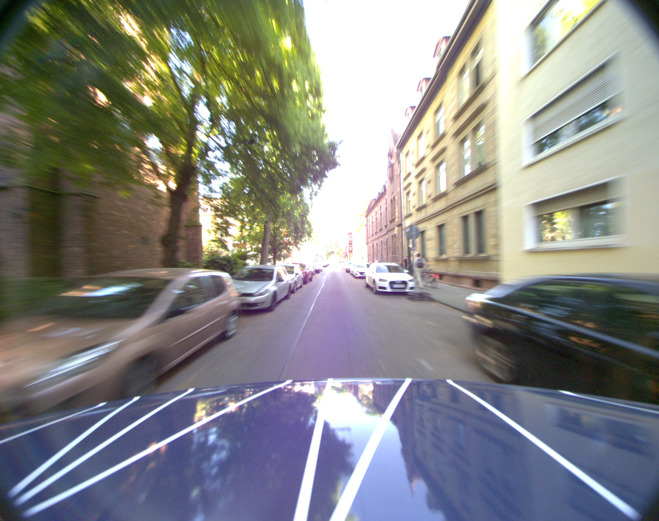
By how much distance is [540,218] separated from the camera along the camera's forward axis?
23.1 feet

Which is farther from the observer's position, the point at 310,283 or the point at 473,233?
the point at 310,283

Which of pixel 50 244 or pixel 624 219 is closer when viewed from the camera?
pixel 624 219

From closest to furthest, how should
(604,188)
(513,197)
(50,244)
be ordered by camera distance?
(604,188)
(513,197)
(50,244)

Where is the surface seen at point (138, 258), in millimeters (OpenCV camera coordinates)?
(-13144, -343, 15853)

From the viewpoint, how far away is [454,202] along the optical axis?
38.0 feet

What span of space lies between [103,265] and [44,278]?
2.80 metres

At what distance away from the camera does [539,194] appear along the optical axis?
6.85m

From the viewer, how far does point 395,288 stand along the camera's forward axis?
32.8 ft

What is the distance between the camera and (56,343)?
2362mm

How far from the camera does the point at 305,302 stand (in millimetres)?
9811

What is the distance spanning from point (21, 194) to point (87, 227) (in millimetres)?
2309

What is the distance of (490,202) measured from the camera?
9.00 m

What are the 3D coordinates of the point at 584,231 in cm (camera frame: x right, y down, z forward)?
(648, -82, 592)

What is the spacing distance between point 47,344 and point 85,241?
42.4 ft

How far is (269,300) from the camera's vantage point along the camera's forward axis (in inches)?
287

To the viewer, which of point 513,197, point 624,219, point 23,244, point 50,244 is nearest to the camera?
point 624,219

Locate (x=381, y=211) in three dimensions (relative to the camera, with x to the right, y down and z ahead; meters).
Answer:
(6.68, -6.77, 30.47)

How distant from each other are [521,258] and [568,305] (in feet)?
19.8

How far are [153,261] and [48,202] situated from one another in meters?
6.89

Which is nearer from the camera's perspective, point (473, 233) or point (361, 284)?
point (473, 233)

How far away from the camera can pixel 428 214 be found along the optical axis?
49.9 feet

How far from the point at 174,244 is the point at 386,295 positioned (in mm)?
9825
